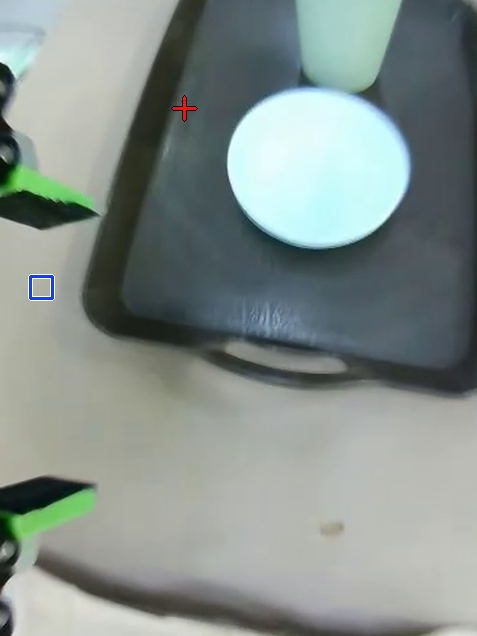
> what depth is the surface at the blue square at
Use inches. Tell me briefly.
Approximately 13.5 inches.
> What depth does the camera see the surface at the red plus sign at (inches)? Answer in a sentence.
Its depth is about 14.2 inches.
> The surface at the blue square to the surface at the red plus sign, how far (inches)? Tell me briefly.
Approximately 7.4 inches.
